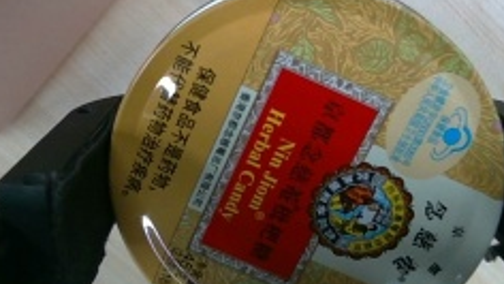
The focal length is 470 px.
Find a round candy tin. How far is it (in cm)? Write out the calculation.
Pixel: (308, 165)
Opposite edges: (112, 163), (502, 163)
Size in the image = 502 - 112 = 390 px
Real size ≈ 6.0 cm
Distance from the camera = focal length × real size / size in the image = 470 × 6.0 / 390 = 7.2 cm
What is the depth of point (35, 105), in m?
0.21
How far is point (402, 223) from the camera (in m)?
0.07
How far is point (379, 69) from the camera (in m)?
0.07
